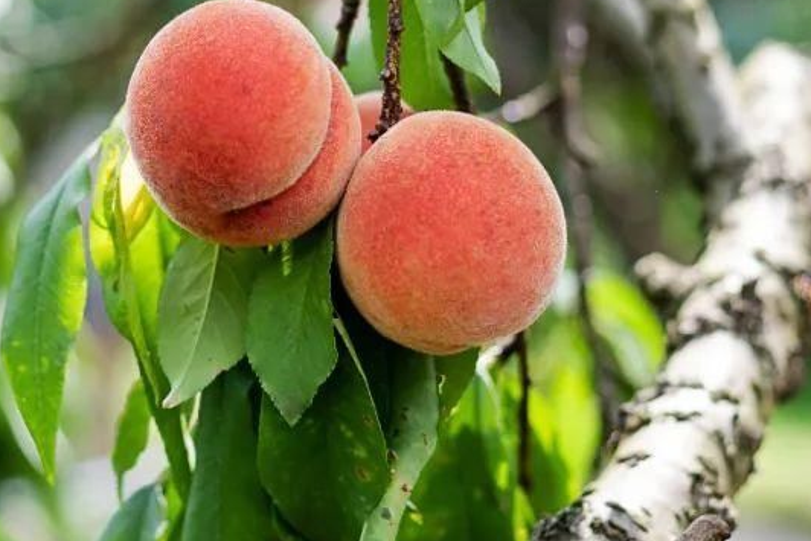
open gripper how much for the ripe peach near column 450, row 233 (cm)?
6.8 centimetres
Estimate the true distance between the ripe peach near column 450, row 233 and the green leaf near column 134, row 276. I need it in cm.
10.6 centimetres
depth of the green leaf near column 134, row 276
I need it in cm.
73.3 centimetres
